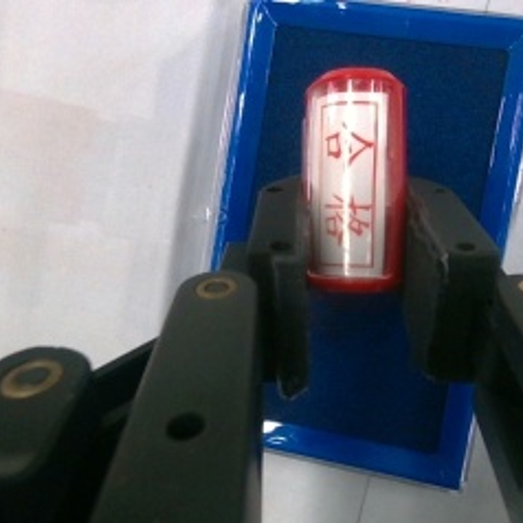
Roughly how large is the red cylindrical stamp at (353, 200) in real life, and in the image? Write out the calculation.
Actual size ≈ 4.9 cm
Endpoints: (353, 67), (353, 291)
Size in pixels = 291 - 67 = 224 px
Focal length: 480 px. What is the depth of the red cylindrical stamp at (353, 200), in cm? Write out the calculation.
Depth = focal length · actual size / size in pixels = 480 · 4.9 / 224 = 10.5 cm
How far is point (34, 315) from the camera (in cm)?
16.7
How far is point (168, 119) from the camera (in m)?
0.158
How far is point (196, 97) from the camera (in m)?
0.156
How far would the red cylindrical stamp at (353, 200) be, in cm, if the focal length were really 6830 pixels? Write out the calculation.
Depth = focal length · actual size / size in pixels = 6830 · 4.9 / 224 = 149.4 cm
